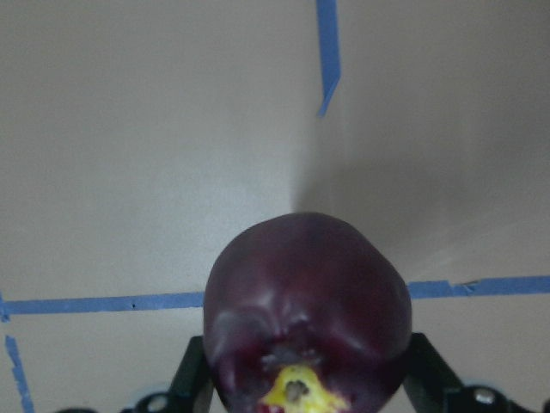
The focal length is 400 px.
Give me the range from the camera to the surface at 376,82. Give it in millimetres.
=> 201 millimetres or so.
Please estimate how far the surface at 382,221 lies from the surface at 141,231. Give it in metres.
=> Estimated: 0.142 metres.
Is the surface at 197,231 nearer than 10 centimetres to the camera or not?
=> No
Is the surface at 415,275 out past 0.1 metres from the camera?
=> Yes
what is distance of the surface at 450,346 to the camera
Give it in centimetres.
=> 22.3 centimetres from the camera.
